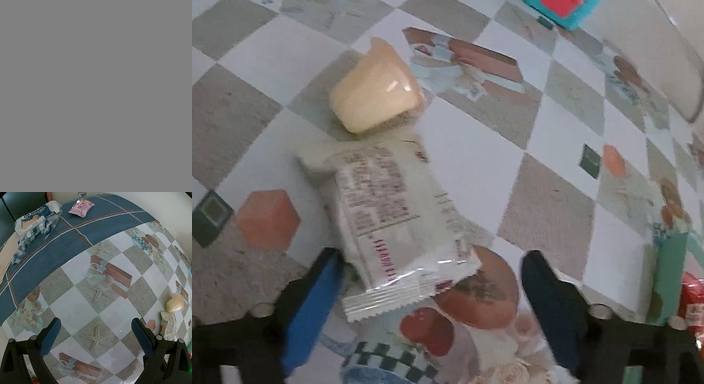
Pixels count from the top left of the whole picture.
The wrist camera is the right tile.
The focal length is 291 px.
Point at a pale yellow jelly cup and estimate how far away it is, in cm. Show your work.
Pixel: (376, 96)
Edge pixels: (340, 121), (408, 65)
Apparent size = sqrt((408 - 340)**2 + (121 - 65)**2) = 88 px
Actual size ~ 4.1 cm
Depth = focal length * actual size / apparent size = 291 * 4.1 / 88 = 13.6 cm
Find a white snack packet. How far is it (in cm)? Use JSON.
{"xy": [397, 214], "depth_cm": 11.6}
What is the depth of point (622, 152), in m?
0.213
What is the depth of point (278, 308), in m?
0.069
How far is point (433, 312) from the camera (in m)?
0.121
